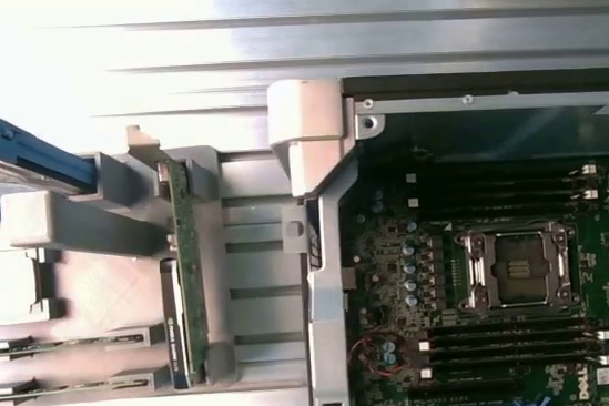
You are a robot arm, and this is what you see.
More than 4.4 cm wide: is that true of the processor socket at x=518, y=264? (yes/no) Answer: yes
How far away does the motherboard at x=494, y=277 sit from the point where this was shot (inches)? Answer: Close to 14.2 in.
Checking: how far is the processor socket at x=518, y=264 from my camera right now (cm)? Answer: Maybe 36.5 cm.
